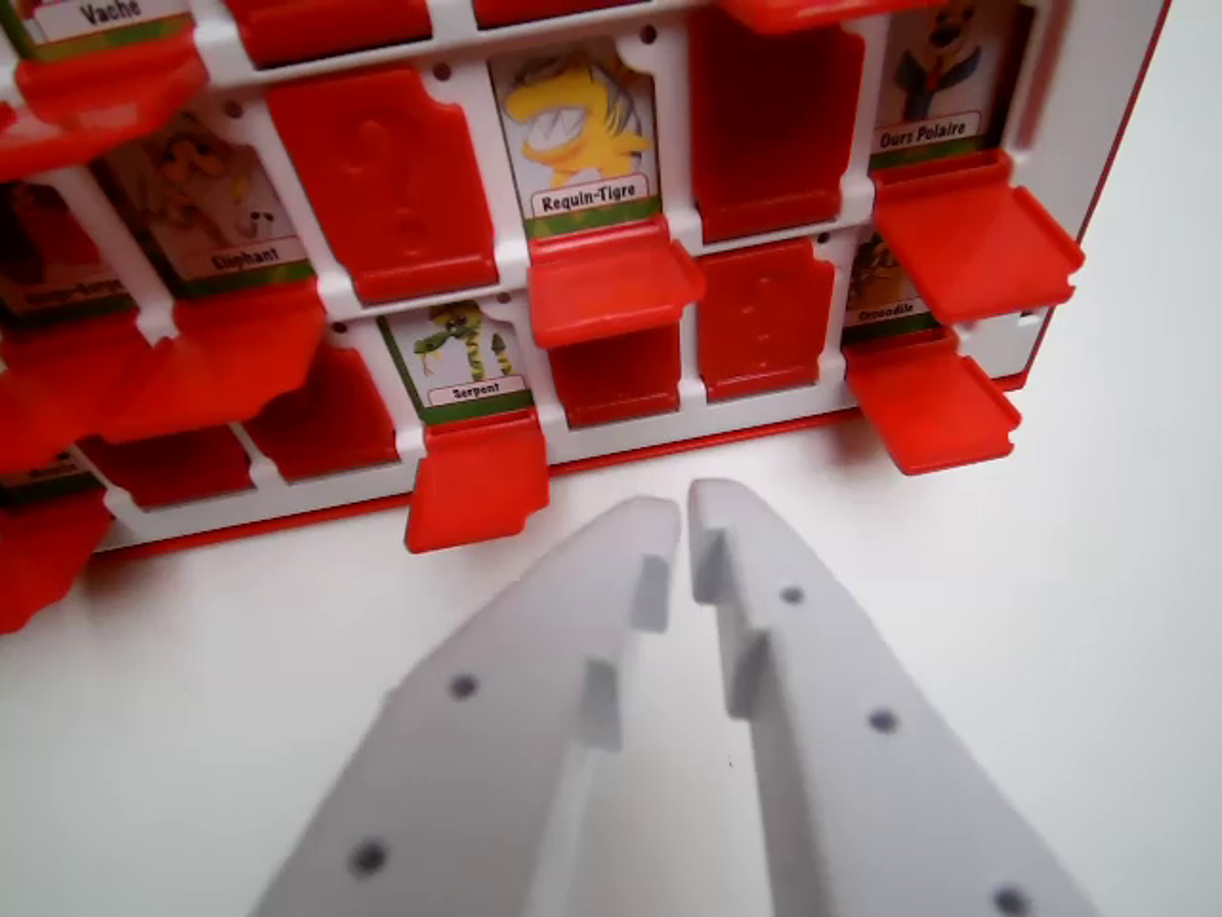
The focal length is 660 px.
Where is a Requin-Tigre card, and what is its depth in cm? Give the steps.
Position in the image: (575, 130)
Endpoints: (566, 52), (601, 228)
Size in the image = √((601 − 566)² + (228 − 52)²) = 179 px
Real size ≈ 2.9 cm
Depth = focal length × real size ÷ size in the image = 660 × 2.9 ÷ 179 = 10.7 cm
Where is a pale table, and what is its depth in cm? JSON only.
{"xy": [1127, 631], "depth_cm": 15.8}
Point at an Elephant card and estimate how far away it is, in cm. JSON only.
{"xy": [207, 191], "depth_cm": 10.9}
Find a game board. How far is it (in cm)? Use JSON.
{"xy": [575, 430], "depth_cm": 14.9}
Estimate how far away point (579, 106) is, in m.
0.11
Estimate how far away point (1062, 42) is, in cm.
10.6
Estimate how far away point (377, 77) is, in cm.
9.5
